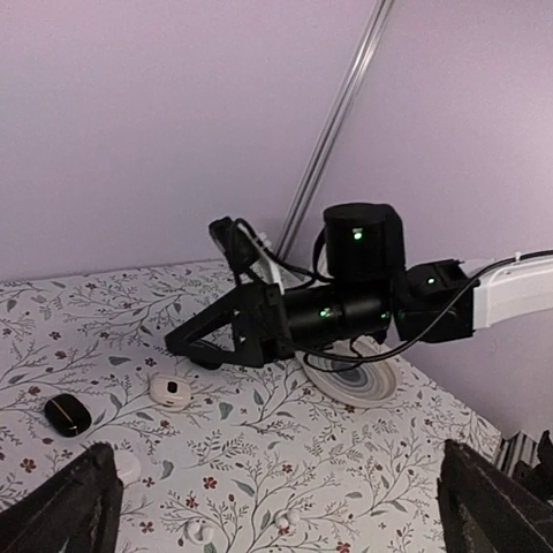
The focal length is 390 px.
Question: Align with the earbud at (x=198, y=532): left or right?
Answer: Left

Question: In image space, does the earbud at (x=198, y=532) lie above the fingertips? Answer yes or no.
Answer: No

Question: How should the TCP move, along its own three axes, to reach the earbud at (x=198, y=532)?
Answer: Left: 3.2 in; down: 11.4 in; forward: 4.8 in

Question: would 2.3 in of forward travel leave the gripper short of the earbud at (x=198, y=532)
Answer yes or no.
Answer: Yes

